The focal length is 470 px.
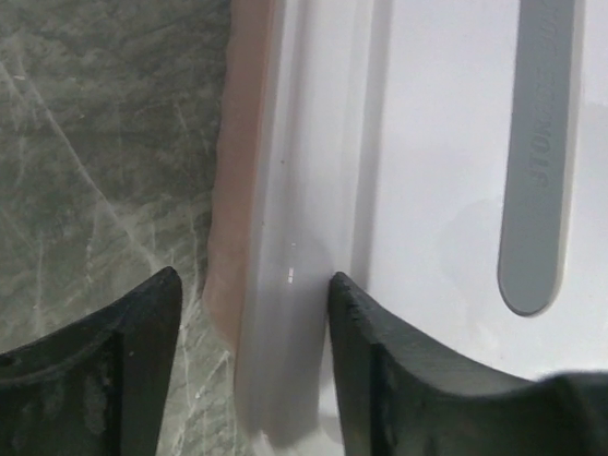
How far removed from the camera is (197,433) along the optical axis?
27.9 centimetres

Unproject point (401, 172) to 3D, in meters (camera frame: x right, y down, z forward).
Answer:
(0.030, -0.017, 0.151)

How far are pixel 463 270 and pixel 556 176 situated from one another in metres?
0.06

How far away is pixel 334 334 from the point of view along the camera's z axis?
0.414ft

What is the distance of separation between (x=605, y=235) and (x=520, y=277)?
0.05m

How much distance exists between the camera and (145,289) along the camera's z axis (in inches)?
4.67

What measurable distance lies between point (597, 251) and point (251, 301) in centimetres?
14.5

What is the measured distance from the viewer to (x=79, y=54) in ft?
0.82

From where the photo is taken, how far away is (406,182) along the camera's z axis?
0.499ft

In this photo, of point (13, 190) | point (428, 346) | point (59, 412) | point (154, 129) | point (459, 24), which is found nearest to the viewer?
point (59, 412)

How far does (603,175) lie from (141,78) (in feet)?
0.77

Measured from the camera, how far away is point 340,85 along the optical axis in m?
0.14

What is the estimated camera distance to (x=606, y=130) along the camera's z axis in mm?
196

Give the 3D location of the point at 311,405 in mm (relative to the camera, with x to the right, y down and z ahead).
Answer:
(2, 53, 140)

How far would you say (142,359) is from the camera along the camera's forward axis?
9.8 cm

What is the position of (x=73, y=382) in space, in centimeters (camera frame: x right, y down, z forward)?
(-3.3, 2.2, 6.6)

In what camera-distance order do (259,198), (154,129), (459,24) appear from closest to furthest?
(259,198), (459,24), (154,129)

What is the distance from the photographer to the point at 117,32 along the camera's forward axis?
261mm

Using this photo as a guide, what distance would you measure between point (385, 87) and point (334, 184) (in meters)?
0.04

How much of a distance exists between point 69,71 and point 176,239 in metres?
0.11

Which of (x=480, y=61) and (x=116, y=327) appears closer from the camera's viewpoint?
(x=116, y=327)

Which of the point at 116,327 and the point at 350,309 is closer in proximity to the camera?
the point at 116,327

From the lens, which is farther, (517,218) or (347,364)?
(517,218)
